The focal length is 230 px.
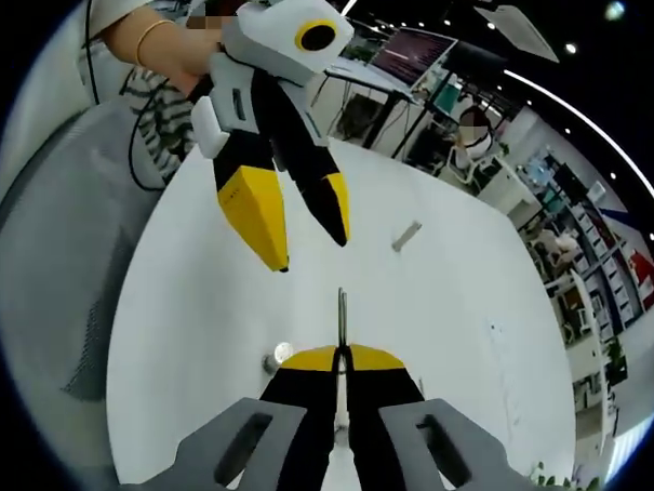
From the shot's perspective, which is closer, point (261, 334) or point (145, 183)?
point (261, 334)

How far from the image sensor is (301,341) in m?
0.224

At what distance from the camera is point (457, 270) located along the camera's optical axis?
0.400m

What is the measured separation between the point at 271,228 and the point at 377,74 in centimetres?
80.3

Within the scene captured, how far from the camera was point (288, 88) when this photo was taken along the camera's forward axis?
0.136m

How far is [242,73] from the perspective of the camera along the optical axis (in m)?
0.098

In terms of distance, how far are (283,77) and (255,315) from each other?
0.712ft

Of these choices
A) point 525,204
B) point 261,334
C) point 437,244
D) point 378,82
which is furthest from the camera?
point 525,204

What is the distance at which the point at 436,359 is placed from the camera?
0.858 feet

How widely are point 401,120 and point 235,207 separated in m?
2.079

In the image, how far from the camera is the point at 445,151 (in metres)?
1.860

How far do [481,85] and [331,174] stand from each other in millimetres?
6318

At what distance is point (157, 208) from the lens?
24.6cm

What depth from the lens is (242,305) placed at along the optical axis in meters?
0.224

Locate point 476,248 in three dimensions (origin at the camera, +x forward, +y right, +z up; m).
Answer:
(0.487, 0.371, -0.007)

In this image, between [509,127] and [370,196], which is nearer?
[370,196]

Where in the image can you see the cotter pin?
(342, 307)

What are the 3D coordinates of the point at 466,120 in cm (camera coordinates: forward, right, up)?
(156.9, 124.8, 113.8)
